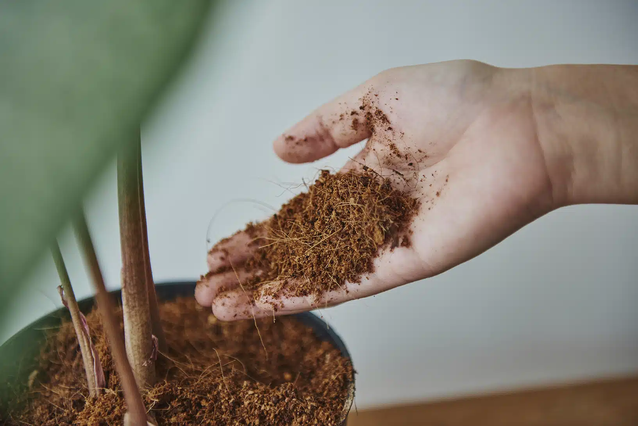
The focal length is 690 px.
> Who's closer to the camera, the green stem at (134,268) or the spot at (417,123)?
the green stem at (134,268)
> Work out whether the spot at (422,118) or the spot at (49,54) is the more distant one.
the spot at (422,118)
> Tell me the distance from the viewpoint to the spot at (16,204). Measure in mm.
142 millimetres
